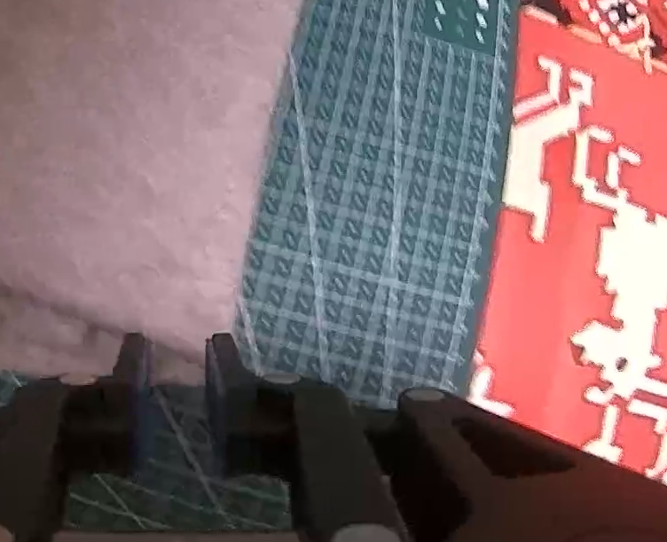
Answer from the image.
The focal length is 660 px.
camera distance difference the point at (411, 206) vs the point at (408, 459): 15.2 centimetres
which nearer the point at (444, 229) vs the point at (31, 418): the point at (31, 418)
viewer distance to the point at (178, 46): 21.5 centimetres
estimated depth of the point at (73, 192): 20.2 centimetres
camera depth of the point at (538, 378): 23.3 centimetres
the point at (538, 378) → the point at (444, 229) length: 6.5 centimetres
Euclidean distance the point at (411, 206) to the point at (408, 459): 16.0 centimetres
